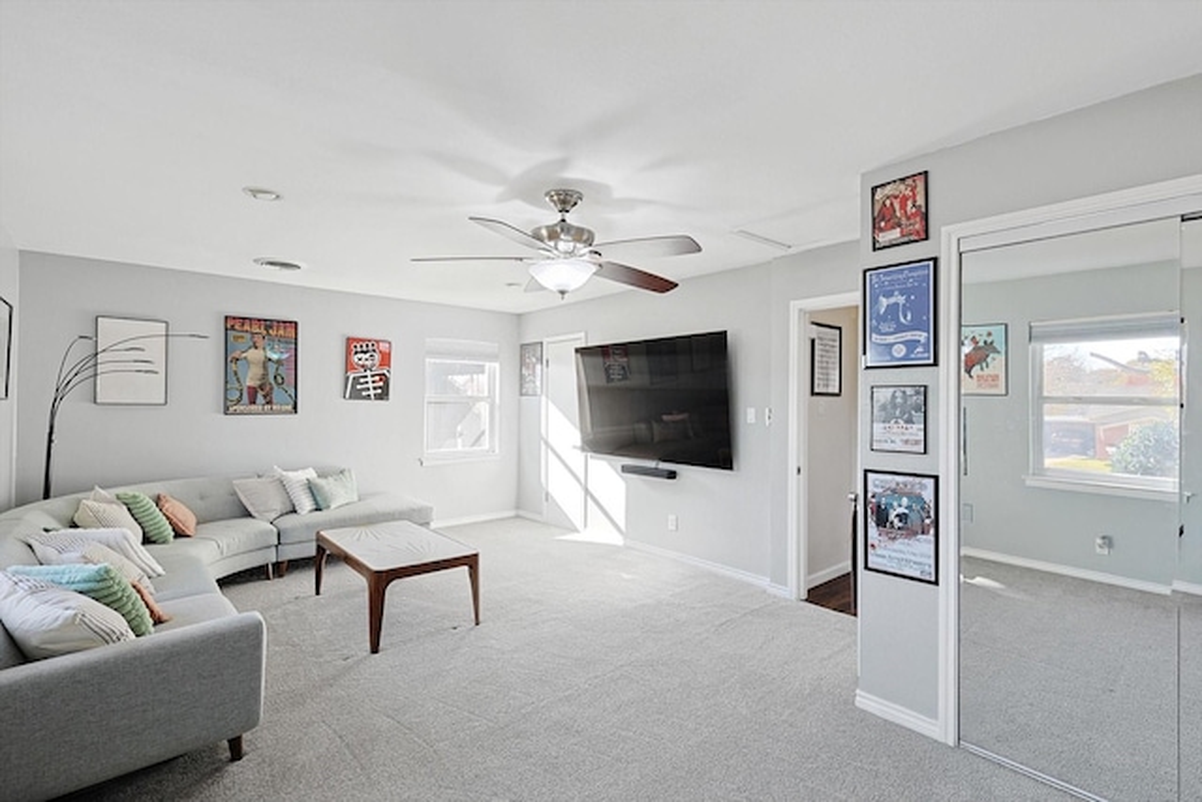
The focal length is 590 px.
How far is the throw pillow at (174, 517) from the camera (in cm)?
409.0
